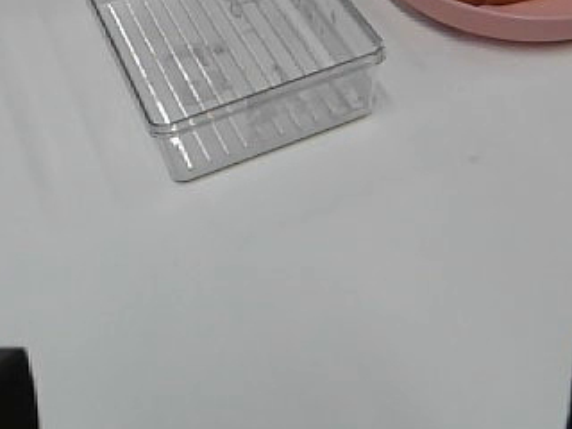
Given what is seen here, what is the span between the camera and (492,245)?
1.436 ft

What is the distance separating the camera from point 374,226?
0.450 meters

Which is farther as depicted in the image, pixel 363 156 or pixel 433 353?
pixel 363 156

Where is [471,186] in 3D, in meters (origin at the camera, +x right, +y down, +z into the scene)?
(0.097, -0.015, 0.462)

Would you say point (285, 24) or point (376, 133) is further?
point (285, 24)

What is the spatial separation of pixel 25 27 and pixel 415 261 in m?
0.301

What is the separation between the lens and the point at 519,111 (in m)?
0.494

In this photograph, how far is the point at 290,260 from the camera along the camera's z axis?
0.440 m

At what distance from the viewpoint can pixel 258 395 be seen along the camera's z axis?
0.395 meters

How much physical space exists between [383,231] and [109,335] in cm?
14.3

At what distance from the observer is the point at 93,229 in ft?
1.507

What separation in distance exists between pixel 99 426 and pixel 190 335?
0.186 ft

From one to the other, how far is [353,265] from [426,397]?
0.077 metres

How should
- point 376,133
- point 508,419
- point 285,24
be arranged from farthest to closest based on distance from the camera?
point 285,24 → point 376,133 → point 508,419

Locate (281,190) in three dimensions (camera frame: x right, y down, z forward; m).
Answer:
(-0.002, -0.013, 0.468)

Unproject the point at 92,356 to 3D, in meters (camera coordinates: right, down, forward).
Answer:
(-0.089, 0.065, 0.413)

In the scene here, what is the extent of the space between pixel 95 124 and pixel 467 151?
0.693 ft

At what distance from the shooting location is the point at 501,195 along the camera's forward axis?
458 mm

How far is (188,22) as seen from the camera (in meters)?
0.560

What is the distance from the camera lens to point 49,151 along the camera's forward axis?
49.6 cm

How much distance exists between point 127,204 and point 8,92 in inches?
4.84

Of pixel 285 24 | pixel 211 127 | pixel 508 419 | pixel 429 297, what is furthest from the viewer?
pixel 285 24

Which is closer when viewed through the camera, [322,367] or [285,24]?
[322,367]
